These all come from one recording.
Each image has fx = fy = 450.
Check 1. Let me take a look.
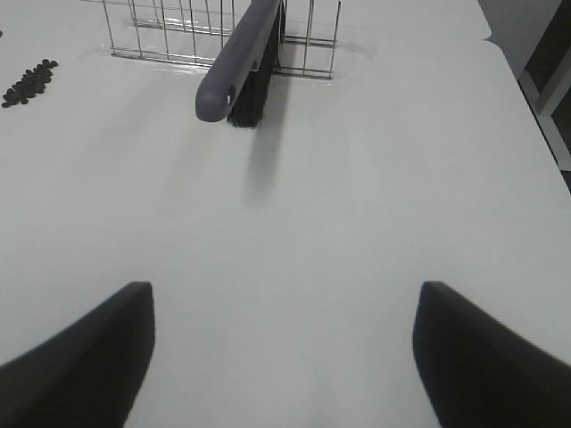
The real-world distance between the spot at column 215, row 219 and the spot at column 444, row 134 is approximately 297 mm.
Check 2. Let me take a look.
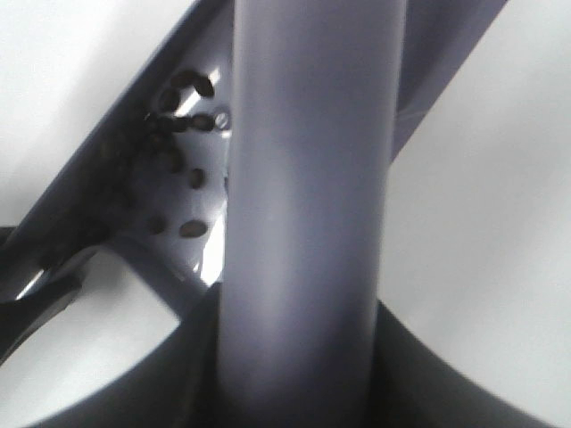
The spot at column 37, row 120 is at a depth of 238 mm.
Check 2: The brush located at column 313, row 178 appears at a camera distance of 77 mm.
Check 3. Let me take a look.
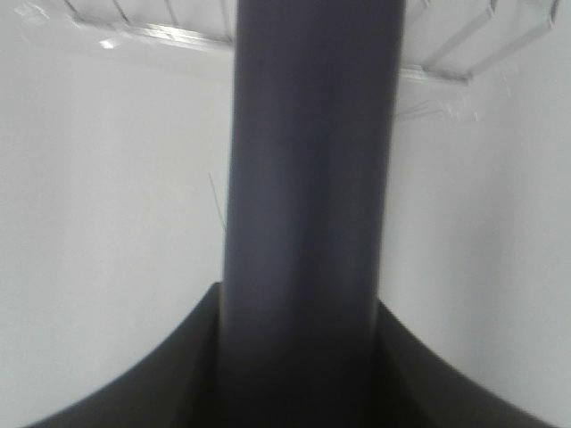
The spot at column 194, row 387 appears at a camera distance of 72 mm.
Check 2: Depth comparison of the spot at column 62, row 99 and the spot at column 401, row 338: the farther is the spot at column 62, row 99.
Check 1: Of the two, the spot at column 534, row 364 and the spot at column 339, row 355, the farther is the spot at column 339, row 355.
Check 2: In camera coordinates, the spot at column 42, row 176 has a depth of 240 mm.
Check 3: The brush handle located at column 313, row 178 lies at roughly 83 mm from the camera.
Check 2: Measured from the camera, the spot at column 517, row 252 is 196 mm away.
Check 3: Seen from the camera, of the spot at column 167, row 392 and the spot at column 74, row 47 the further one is the spot at column 74, row 47.
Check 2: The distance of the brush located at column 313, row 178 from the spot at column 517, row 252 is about 155 mm.
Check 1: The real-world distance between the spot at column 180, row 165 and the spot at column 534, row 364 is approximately 432 mm.
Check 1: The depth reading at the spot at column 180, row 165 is 477 mm.
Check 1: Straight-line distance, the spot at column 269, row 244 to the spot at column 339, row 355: 118 mm.
